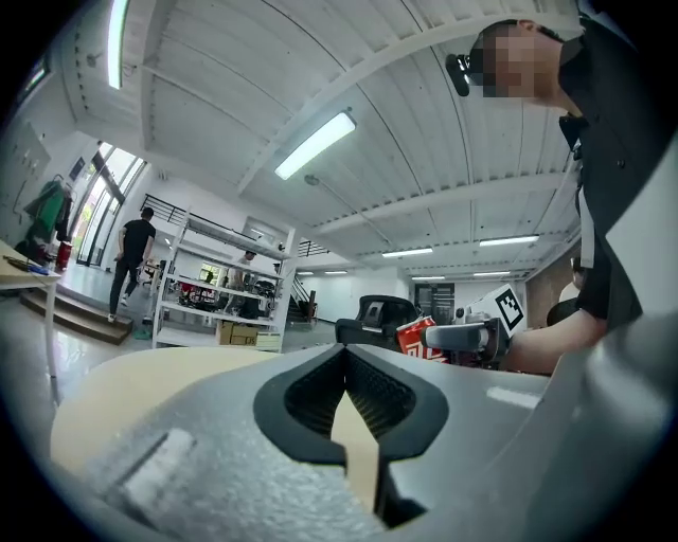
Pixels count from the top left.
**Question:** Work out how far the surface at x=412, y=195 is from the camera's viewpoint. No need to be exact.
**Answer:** 230 centimeters.

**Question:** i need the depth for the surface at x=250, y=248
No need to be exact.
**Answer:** 269 centimeters.

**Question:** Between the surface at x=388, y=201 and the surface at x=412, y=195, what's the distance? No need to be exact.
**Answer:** 43 centimeters.

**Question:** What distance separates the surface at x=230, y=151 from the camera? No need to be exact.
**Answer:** 177 centimeters.

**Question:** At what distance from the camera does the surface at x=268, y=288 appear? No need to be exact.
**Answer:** 244 centimeters.

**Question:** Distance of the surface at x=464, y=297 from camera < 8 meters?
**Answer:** Yes.

